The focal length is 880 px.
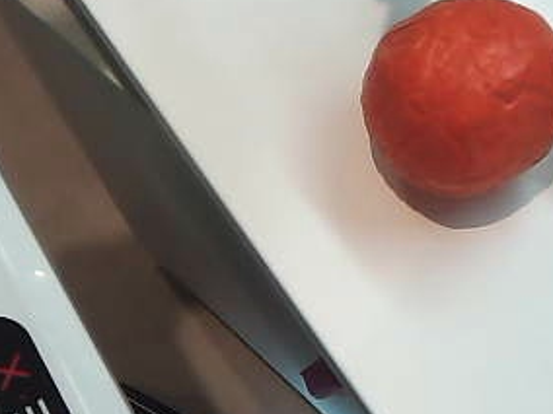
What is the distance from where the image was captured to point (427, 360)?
0.338 metres

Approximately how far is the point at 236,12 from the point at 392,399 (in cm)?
19.3

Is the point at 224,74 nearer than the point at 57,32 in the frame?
Yes

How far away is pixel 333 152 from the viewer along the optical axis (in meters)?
0.381

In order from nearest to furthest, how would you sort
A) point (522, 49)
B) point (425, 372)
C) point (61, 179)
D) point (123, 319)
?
point (522, 49) → point (425, 372) → point (123, 319) → point (61, 179)

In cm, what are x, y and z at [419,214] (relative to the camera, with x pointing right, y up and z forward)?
(5.8, -0.3, 36.5)

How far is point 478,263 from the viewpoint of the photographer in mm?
353

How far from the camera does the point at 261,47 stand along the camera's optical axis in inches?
16.03

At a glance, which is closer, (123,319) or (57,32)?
(57,32)

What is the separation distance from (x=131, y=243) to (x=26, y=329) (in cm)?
89.1

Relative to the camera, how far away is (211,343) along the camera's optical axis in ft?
3.859

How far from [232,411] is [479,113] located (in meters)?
0.892

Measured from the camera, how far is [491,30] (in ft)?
1.008

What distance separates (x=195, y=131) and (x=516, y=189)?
13.8 cm

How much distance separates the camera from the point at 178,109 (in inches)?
15.65

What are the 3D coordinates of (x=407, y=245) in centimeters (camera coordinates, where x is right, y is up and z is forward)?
(5.3, -1.6, 35.9)

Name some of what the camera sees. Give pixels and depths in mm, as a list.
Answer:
- orange (466,94): 302 mm

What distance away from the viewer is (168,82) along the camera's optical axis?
1.325 ft
